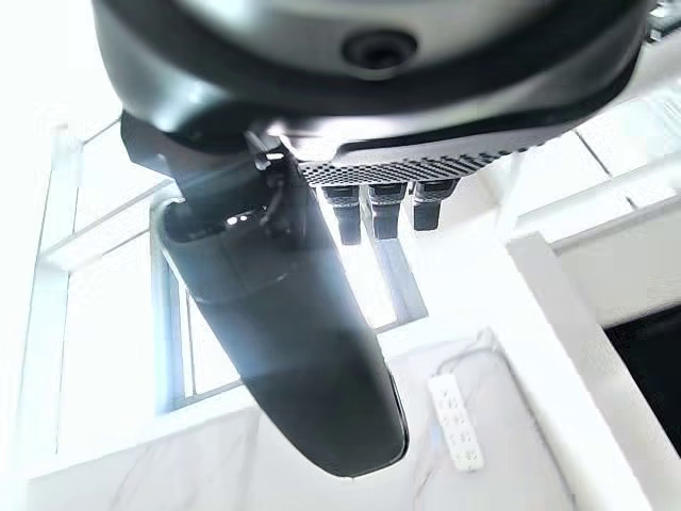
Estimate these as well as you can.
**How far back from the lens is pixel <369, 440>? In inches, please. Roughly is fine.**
I'd say 3 inches.

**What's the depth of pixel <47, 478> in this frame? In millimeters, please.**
Close to 1279 millimeters.

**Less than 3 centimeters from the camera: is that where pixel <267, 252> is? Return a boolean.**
False

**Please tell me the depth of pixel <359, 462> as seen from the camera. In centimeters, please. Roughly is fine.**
Roughly 9 centimeters from the viewpoint.

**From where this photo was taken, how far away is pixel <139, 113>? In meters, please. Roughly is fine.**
Roughly 0.05 meters from the viewpoint.

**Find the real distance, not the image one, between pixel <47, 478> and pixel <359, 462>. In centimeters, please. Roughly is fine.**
It comes to 185 centimeters.

